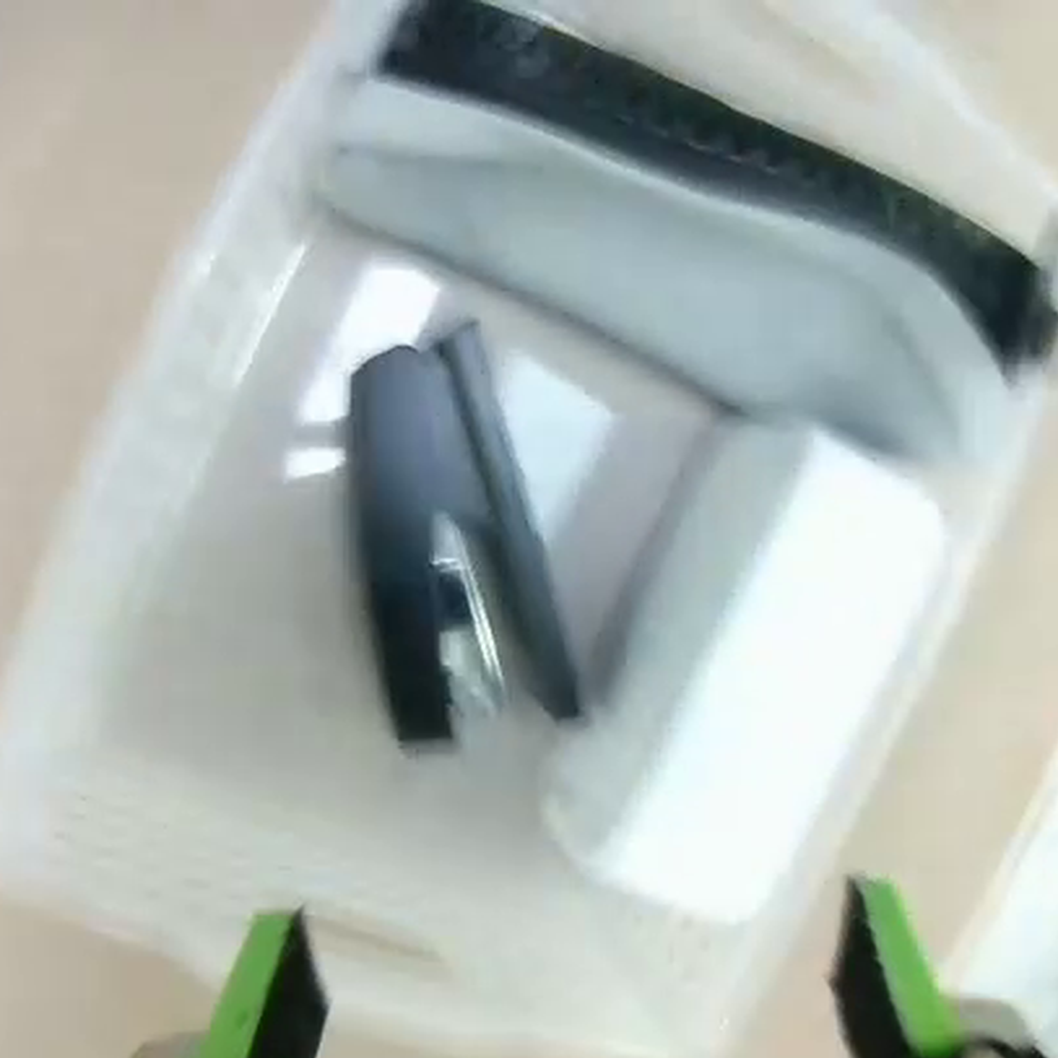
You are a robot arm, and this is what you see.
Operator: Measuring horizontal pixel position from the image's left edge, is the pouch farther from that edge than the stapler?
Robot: yes
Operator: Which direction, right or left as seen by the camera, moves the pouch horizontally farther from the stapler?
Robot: right
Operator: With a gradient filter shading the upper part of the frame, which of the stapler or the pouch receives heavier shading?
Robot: the pouch
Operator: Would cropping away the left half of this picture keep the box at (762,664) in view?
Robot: yes
